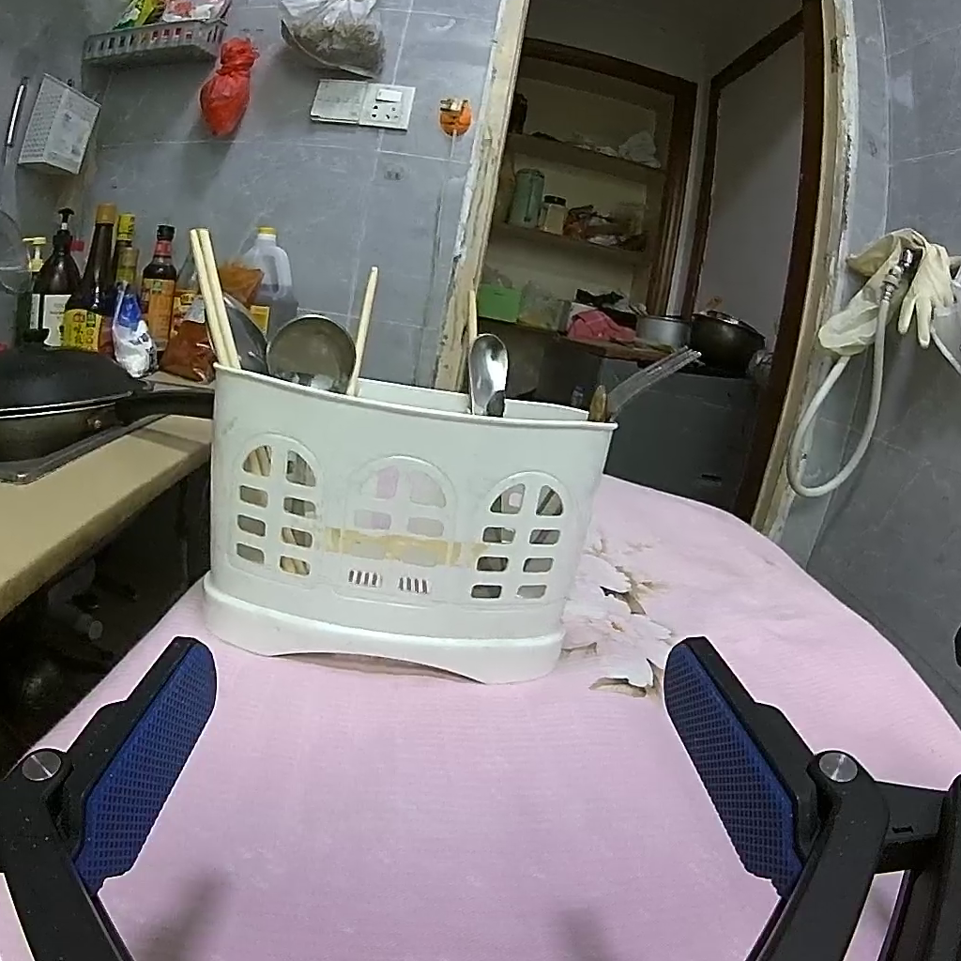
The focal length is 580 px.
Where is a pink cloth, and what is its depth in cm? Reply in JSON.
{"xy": [511, 869], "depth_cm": 15.7}
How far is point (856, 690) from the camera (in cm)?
27.6
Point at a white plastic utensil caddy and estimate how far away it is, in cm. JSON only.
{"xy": [386, 522], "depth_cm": 23.8}
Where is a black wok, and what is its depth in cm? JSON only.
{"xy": [16, 404], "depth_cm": 45.4}
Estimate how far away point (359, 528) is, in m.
0.239
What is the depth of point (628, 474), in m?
1.396
